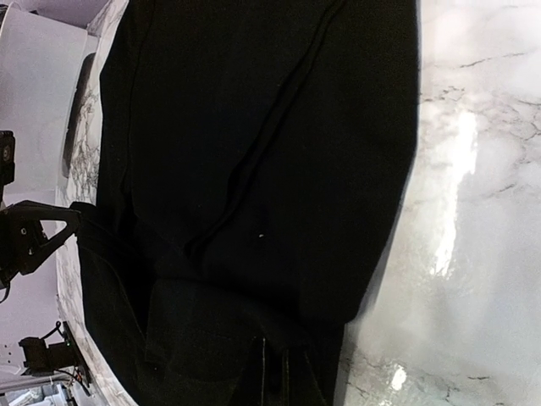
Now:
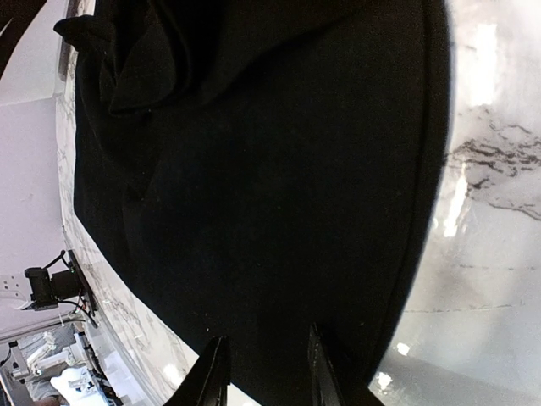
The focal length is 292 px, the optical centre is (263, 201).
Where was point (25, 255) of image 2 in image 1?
[20, 317]
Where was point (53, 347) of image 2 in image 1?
[36, 396]
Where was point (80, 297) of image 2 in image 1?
[75, 368]
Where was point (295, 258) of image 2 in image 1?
out of view
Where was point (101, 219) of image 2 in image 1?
[116, 353]
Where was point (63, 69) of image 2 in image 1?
[66, 165]
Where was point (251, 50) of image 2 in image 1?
[234, 357]
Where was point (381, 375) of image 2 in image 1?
out of view
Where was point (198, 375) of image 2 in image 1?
on the gripper
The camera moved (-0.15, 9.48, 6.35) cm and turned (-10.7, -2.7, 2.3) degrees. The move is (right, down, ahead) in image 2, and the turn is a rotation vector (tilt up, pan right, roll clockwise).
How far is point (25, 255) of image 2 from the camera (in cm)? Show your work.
In image 1: (20, 317)
Lens distortion: too large to triangulate
Depth ~ 61.9 cm
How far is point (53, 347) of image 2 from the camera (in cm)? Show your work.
In image 1: (36, 396)
Lens distortion: too large to triangulate
Depth ~ 105.6 cm
